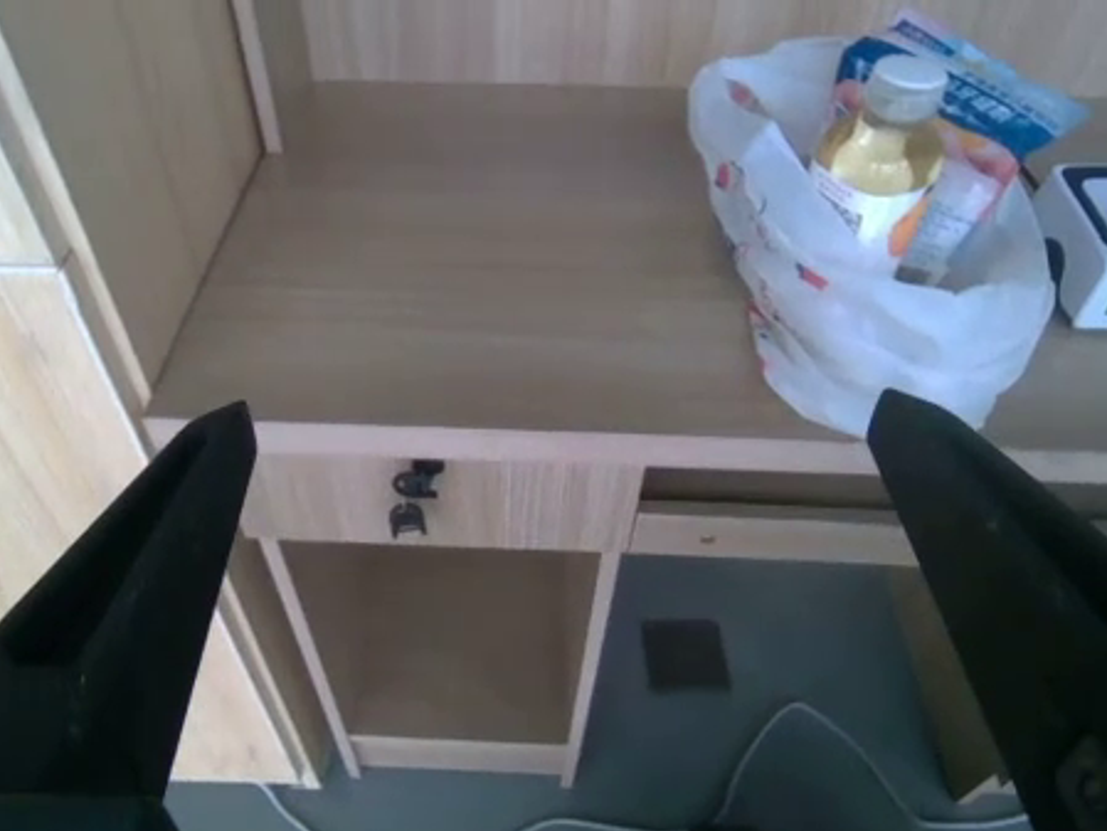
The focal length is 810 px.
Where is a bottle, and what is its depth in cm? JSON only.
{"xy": [881, 149], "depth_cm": 45.1}
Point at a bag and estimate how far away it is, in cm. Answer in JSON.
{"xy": [859, 334], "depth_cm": 46.0}
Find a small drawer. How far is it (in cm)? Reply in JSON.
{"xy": [558, 506], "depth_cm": 56.8}
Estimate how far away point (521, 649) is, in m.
1.003
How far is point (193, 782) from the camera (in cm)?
100.3
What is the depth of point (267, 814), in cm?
98.4
